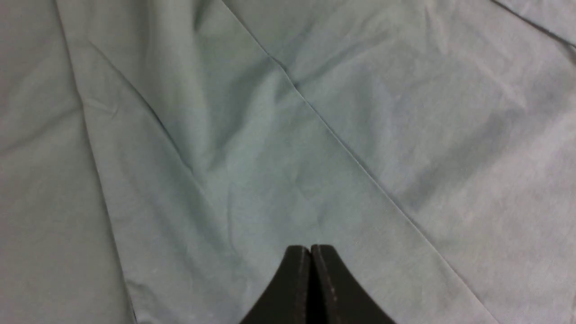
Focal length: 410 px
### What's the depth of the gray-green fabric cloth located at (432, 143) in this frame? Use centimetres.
29.7cm

